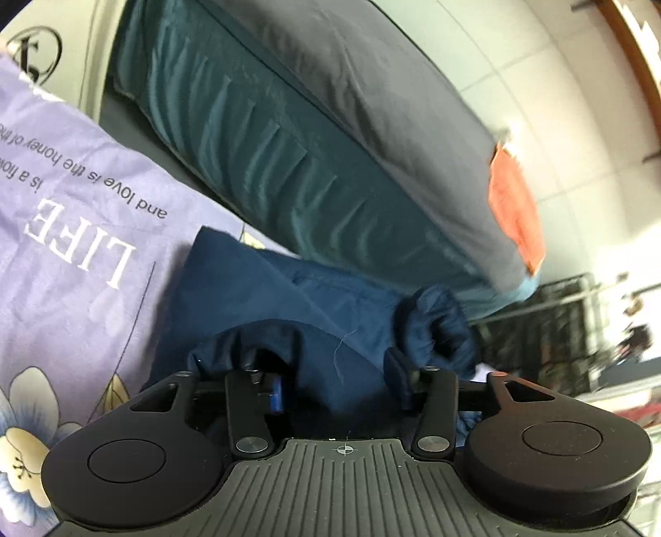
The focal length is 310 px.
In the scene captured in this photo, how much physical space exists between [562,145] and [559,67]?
0.341m

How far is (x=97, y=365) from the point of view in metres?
0.158

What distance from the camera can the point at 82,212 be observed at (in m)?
0.173

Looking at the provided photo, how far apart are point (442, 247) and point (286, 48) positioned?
0.567m

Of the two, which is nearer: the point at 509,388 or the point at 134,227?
the point at 509,388

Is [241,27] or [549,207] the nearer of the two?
[241,27]

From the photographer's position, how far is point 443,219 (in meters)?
0.633

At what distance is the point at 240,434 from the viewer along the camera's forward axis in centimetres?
6.5

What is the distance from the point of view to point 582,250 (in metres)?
1.178

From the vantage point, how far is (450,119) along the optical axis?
2.419 ft

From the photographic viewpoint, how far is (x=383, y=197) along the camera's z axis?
0.664 meters

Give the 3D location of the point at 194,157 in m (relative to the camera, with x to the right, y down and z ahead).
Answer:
(-0.449, -0.375, 0.825)

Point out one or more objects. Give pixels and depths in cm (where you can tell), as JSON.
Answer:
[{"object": "lilac flowered bedspread", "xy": [82, 264], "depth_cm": 16.6}, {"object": "gathered cuff", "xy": [438, 326]}, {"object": "navy garment", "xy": [265, 298]}]

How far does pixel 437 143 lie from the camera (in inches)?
25.07

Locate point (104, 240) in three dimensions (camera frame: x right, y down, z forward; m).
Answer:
(-0.179, -0.029, 0.183)

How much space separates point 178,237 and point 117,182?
0.249 ft

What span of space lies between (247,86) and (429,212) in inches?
20.49

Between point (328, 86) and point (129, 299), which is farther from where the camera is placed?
point (328, 86)
